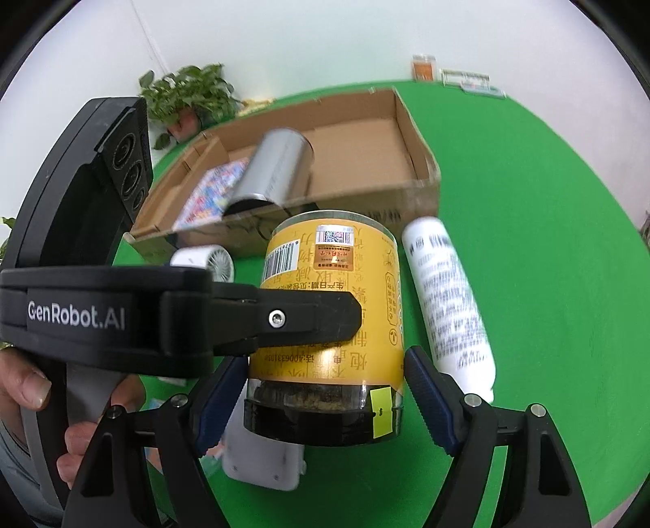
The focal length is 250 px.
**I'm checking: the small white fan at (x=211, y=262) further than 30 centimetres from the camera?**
no

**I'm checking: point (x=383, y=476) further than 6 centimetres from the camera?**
yes

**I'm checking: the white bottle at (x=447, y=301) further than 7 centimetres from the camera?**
yes

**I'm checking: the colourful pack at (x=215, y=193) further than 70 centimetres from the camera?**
no

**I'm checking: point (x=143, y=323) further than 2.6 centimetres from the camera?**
yes

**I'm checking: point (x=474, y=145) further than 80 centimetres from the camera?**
no

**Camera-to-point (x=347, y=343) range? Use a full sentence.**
Point (x=347, y=343) has a depth from the camera of 9.9 centimetres.

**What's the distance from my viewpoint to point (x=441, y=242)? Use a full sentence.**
Point (x=441, y=242) is at a depth of 18.8 centimetres.

